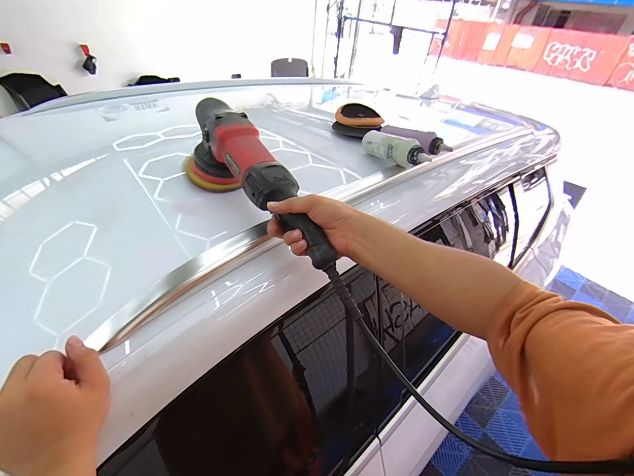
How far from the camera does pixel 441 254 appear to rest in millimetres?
374

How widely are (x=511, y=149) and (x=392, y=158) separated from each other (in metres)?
1.793

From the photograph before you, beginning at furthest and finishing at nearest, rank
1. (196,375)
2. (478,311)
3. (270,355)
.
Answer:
(270,355), (196,375), (478,311)

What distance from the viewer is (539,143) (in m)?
2.228

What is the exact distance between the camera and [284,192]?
1.376ft

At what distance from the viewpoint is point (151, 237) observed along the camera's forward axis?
132.0 centimetres

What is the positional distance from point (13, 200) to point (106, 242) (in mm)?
797

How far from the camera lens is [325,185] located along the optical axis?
8.353 feet

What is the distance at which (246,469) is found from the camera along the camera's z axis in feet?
2.289

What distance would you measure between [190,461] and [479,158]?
237.8 cm

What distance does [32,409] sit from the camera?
10.05 inches

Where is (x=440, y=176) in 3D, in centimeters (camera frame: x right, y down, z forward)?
(87.8, -43.8, 209.1)

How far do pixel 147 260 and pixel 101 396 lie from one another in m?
0.962

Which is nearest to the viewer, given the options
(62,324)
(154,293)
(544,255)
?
(154,293)

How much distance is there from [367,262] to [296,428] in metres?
0.590

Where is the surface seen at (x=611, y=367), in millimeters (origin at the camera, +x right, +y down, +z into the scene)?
(224, 99, 224)

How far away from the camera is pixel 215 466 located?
2.195ft

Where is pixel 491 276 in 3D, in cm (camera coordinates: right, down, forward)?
(20.9, 4.6, 35.2)

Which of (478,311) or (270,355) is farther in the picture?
(270,355)

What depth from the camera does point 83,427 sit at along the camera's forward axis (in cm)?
28.0

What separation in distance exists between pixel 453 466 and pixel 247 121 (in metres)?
1.961

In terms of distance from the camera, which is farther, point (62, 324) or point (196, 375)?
point (62, 324)

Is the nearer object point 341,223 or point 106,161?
point 341,223
